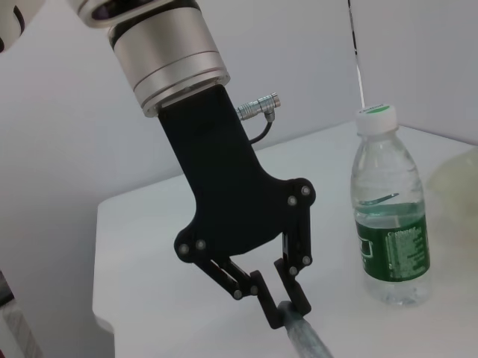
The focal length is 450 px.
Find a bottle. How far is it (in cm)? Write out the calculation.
Location: (388, 224)
Edges: (376, 106), (400, 304)
Apparent size = √((400 − 376)² + (304 − 106)²) = 199 px
True size ≈ 18.0 cm
Distance from the camera = focal length × true size / apparent size = 450 × 18.0 / 199 = 40.7 cm
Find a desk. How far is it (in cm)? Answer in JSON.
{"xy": [165, 254], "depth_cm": 61.0}
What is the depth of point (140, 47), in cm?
25.3
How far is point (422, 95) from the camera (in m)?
0.796
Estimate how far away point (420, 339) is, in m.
0.368
